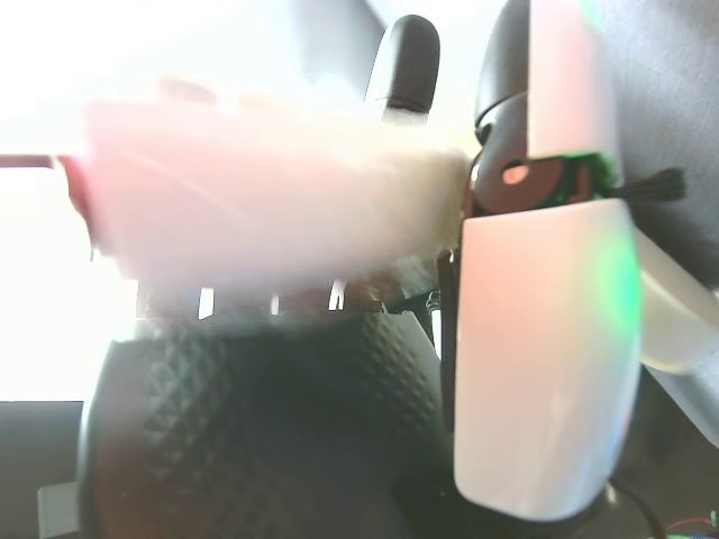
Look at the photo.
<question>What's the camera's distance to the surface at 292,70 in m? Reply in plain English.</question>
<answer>It's 0.489 m away.</answer>
